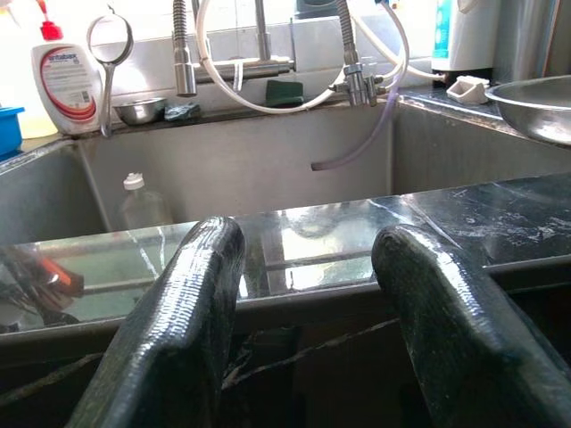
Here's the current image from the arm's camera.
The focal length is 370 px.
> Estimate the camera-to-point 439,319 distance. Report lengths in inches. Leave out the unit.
2.7
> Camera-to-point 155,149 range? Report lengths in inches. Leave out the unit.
22.7
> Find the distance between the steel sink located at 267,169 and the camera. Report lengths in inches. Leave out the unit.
23.8
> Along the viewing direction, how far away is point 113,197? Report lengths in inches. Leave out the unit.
23.6
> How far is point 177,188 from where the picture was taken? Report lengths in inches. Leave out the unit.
23.8
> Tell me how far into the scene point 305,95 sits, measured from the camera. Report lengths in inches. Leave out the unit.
24.2
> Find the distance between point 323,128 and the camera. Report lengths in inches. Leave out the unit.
22.9
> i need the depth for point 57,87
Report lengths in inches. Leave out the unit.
21.0
